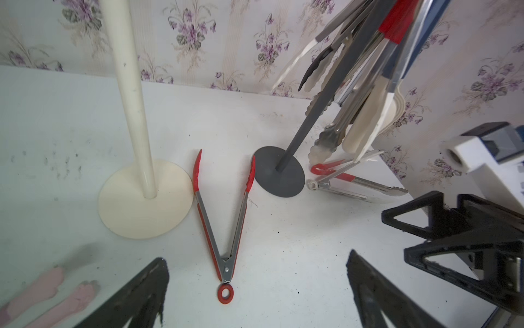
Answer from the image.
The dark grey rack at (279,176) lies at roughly 43.1 cm from the camera.
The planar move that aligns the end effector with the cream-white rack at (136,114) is 12.7 cm left and 4.3 cm up.
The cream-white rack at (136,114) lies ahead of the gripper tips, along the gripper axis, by 12.8 cm.
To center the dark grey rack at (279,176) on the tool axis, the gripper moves 4.8 cm right and 13.5 cm down.
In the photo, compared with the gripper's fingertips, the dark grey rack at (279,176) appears higher.
